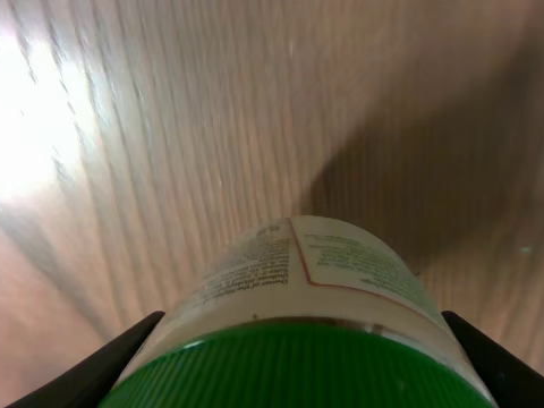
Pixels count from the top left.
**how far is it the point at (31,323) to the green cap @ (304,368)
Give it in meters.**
0.173 meters

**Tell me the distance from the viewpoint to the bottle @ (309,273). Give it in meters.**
0.073 meters

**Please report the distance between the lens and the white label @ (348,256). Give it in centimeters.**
8.4 centimeters

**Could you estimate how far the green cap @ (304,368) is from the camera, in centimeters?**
5.2 centimeters

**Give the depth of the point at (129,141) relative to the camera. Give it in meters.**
0.146 meters

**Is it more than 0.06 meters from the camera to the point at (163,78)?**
Yep

